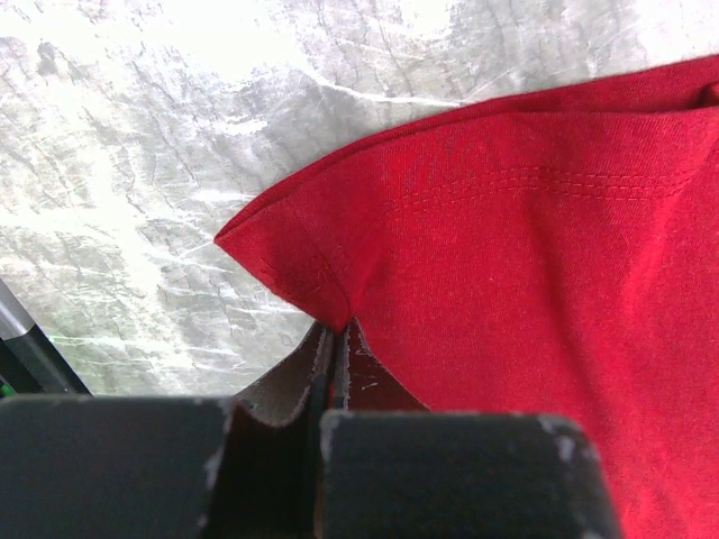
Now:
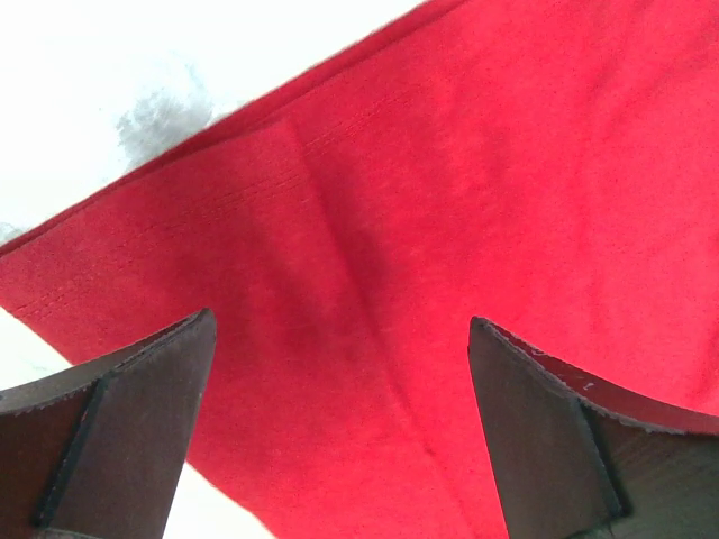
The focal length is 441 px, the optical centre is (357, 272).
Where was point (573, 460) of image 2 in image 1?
on the gripper
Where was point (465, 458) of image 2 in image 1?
out of view
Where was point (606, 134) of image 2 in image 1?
out of view
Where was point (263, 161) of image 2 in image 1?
out of view
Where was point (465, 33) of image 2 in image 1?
out of view
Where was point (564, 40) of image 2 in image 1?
out of view
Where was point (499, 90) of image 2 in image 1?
out of view
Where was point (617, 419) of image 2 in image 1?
on the gripper
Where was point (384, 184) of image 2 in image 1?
out of view
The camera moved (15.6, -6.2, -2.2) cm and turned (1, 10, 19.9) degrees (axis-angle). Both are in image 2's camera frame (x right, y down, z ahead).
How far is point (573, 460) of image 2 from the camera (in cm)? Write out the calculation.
Same point in image 1: it moves with the camera, so can't triangulate
Depth ≈ 7.5 cm
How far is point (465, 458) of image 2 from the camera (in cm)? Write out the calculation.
Same point in image 1: out of view, so can't triangulate
Depth ≈ 31.5 cm
